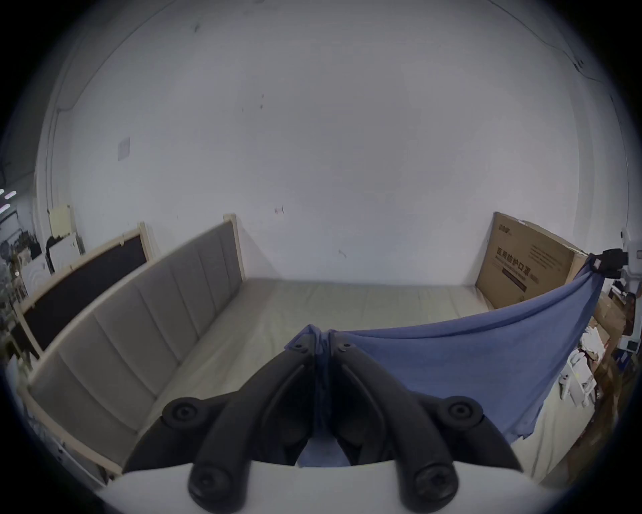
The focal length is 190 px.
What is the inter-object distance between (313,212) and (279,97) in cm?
62.0

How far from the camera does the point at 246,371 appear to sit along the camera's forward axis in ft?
1.713

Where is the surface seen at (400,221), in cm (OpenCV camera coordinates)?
(39.8, -18.4, 89.6)

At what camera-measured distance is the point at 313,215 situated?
930 millimetres

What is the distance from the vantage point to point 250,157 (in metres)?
0.828

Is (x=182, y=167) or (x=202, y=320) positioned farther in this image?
(x=182, y=167)

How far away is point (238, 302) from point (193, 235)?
571 millimetres

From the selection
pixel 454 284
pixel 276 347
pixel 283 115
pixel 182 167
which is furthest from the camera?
pixel 454 284

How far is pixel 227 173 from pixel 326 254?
69.1 centimetres

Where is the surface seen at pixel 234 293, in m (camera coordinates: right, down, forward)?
(-0.461, 0.191, 0.933)

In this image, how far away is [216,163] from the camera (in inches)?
33.35

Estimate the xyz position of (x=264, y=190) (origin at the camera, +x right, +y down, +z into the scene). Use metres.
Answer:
(-0.285, -0.339, 0.897)

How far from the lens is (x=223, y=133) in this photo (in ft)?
2.546

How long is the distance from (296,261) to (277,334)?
0.447 meters

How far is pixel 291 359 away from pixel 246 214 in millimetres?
996

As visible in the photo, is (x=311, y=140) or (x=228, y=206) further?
(x=228, y=206)

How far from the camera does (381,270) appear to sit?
1.013 metres

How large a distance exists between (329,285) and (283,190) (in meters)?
0.551

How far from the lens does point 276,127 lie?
759 millimetres

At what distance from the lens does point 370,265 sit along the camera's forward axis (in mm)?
1007

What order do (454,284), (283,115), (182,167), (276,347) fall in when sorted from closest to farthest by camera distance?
(276,347), (283,115), (182,167), (454,284)

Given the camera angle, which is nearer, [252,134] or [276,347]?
[276,347]

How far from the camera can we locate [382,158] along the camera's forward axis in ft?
2.562
